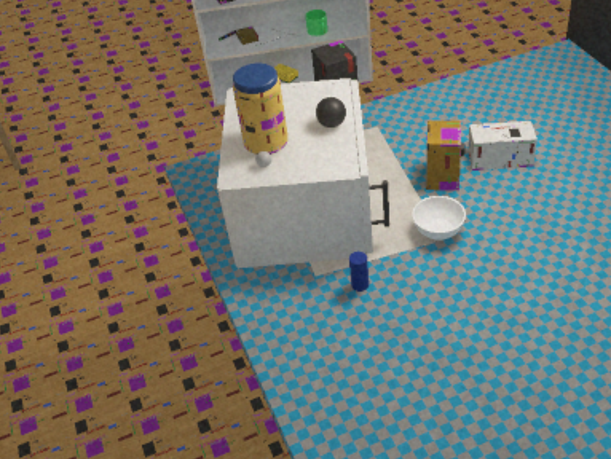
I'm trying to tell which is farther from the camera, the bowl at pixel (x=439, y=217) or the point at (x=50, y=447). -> The point at (x=50, y=447).
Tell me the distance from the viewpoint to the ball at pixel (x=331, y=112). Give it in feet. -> 4.6 feet.
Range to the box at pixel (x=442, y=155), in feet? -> 5.0 feet.
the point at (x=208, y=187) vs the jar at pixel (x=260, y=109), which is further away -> The point at (x=208, y=187).
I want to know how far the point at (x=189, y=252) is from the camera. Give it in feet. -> 9.2 feet.
